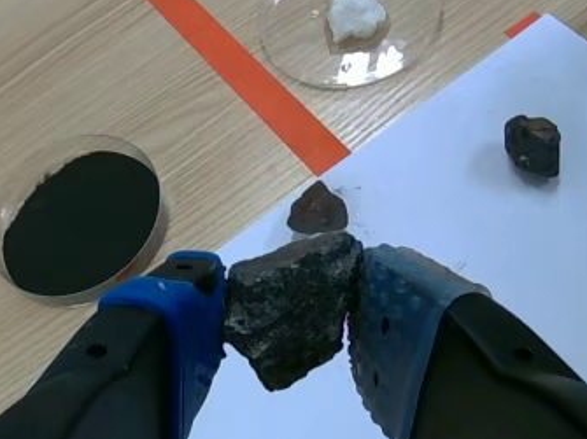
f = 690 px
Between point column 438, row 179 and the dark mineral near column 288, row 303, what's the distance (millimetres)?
196 millimeters
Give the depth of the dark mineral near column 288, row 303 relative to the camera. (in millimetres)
131 millimeters
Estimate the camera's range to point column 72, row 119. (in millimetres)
364 millimeters
